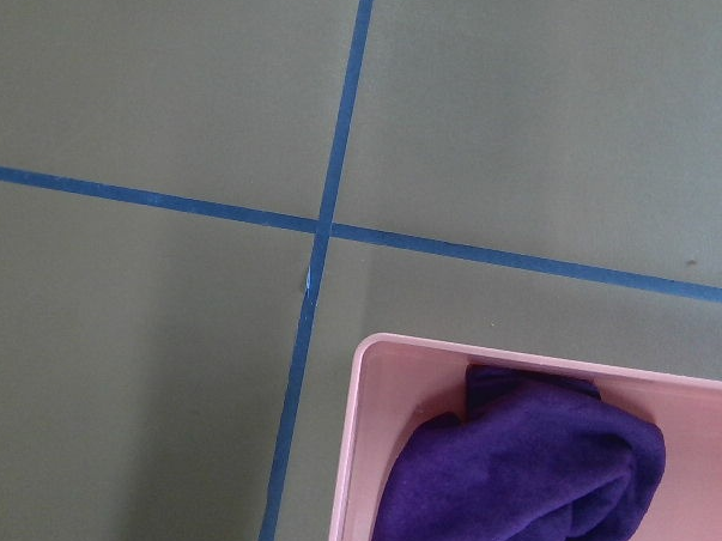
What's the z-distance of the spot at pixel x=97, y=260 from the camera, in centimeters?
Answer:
39.1 centimeters.
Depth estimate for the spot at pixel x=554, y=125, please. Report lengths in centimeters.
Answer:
40.9 centimeters.
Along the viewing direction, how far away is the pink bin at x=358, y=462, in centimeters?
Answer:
37.5 centimeters.
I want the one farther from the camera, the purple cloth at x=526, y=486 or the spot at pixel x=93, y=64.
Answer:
The spot at pixel x=93, y=64.
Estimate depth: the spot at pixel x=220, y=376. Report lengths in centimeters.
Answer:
38.4 centimeters.
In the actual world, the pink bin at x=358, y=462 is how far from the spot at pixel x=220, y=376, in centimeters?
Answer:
11.1 centimeters.
